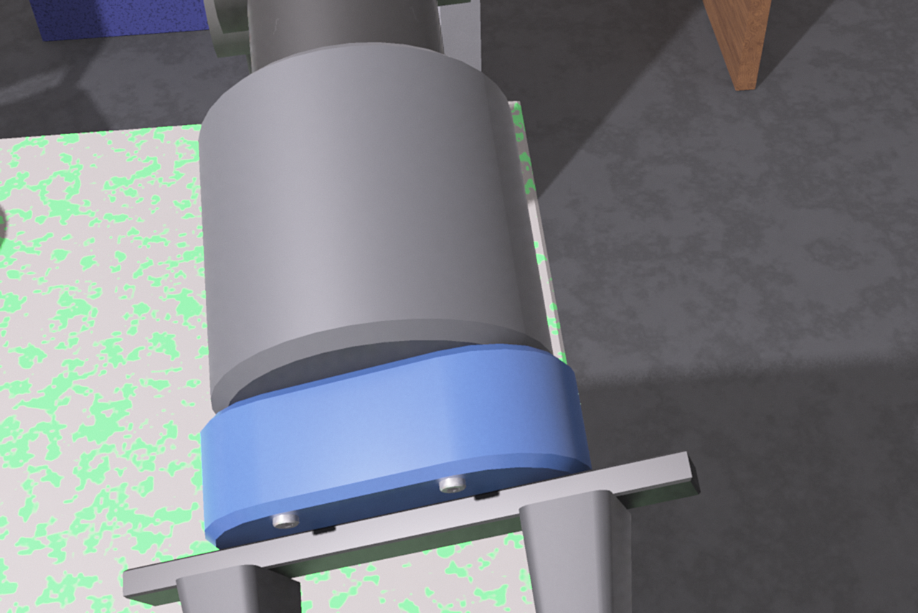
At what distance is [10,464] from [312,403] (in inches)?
13.41

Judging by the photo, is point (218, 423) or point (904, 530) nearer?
point (218, 423)

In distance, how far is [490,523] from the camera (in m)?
0.239

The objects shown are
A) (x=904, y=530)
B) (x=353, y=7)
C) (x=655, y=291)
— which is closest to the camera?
(x=353, y=7)

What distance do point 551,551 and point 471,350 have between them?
4.0cm

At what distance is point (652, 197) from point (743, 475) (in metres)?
0.492

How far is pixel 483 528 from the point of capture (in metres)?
0.242

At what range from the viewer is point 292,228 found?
0.240 m

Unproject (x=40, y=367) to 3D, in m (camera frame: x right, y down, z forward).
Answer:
(-0.192, 0.028, 0.570)

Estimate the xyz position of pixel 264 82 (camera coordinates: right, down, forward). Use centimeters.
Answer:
(-4.0, -4.6, 25.6)

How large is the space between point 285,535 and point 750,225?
159.7 cm

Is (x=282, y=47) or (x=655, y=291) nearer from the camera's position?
(x=282, y=47)

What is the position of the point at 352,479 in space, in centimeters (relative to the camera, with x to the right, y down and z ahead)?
(-2.0, 3.2, 23.1)

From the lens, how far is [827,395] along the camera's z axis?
5.139 ft

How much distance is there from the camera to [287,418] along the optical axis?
240 millimetres

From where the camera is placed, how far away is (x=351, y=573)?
0.493 meters

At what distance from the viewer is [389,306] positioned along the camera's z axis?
23.0cm

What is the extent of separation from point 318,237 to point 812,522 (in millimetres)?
1311

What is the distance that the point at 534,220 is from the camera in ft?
2.049

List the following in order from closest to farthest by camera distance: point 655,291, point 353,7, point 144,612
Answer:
point 353,7 → point 144,612 → point 655,291

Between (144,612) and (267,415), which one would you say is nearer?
(267,415)

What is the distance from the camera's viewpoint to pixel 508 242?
251mm
